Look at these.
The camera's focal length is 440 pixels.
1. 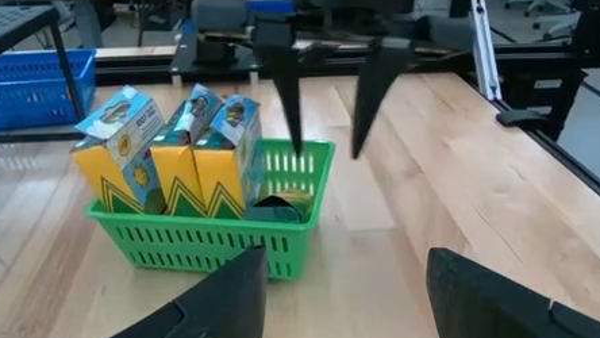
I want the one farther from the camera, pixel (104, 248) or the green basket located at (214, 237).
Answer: pixel (104, 248)
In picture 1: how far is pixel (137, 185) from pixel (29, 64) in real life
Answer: 38.6 cm
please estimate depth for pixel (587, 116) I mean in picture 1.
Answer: 252.7 cm
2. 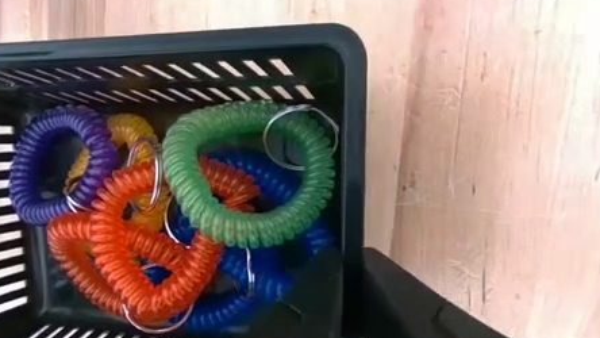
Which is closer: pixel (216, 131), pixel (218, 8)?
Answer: pixel (216, 131)
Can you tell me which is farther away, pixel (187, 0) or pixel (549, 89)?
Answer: pixel (187, 0)
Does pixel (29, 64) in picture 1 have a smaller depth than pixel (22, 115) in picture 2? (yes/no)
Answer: no
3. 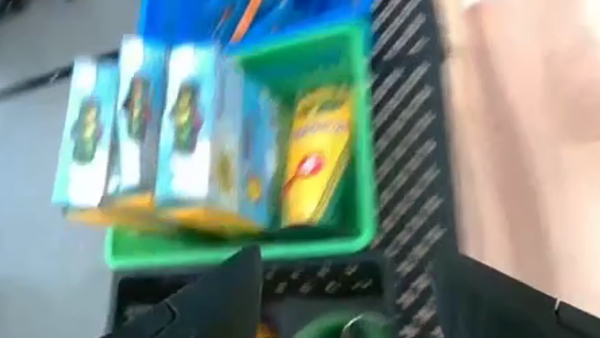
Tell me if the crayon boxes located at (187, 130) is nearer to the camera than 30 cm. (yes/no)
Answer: yes
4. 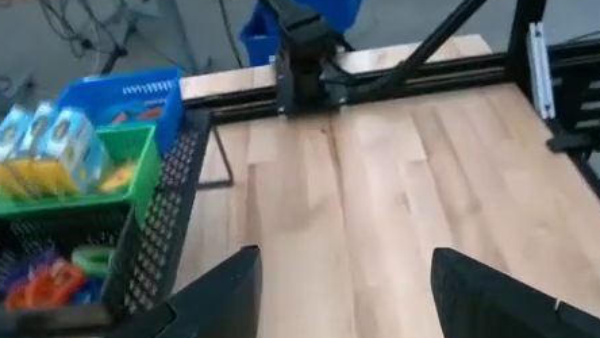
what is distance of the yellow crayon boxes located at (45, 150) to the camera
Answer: 40.5 cm
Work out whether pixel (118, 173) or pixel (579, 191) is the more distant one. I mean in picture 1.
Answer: pixel (579, 191)
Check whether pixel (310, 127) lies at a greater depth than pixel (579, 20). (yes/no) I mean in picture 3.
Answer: no
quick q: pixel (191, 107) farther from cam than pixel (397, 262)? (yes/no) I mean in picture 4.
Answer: yes
